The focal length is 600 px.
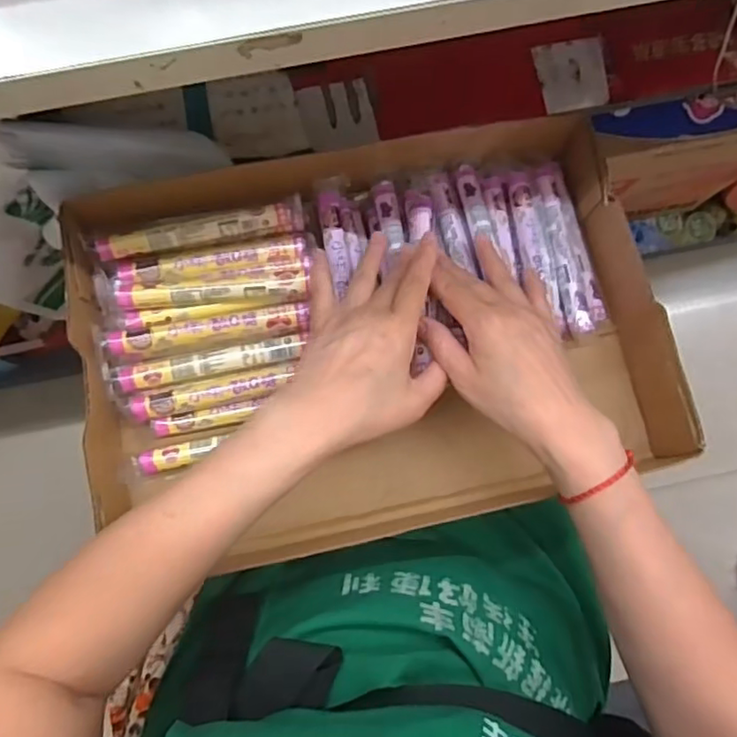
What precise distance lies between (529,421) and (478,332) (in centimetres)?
6.4

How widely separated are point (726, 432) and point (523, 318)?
0.977 m

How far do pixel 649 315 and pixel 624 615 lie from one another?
21.8 centimetres

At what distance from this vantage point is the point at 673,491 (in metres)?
1.133

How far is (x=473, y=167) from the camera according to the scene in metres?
0.499

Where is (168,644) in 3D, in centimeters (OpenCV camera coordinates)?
(-14.4, 19.9, 43.4)

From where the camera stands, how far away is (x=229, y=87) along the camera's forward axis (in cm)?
59.3

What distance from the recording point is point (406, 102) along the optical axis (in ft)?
1.965

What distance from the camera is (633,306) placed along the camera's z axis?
1.542 ft

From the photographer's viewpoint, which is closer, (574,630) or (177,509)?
(177,509)

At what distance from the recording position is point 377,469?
0.474m

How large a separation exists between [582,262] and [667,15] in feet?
1.037

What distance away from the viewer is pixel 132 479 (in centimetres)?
45.4

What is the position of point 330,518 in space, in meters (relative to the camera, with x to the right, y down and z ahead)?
(-0.029, 0.112, 0.451)

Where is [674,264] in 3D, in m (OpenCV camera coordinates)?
(0.590, -0.200, 1.162)

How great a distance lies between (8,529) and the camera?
125.0 centimetres

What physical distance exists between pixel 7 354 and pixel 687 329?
1197 millimetres

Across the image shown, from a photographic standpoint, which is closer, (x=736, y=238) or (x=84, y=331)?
(x=84, y=331)

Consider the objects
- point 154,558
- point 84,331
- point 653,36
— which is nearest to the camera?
point 154,558

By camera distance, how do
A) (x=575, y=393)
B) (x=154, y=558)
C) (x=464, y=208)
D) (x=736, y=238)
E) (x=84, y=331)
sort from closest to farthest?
(x=154, y=558)
(x=575, y=393)
(x=84, y=331)
(x=464, y=208)
(x=736, y=238)

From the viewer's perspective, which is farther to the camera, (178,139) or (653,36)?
(653,36)

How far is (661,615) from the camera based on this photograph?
0.341 metres

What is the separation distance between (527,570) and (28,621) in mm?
330
